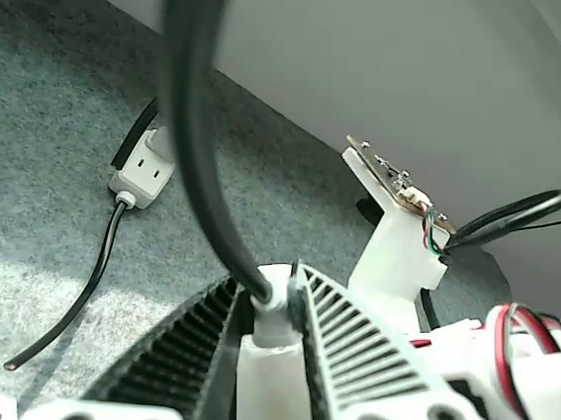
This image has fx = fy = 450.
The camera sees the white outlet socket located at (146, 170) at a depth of 11.7 inches.
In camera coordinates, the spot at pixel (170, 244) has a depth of 12.0 inches.
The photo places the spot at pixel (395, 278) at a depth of 6.4 inches.
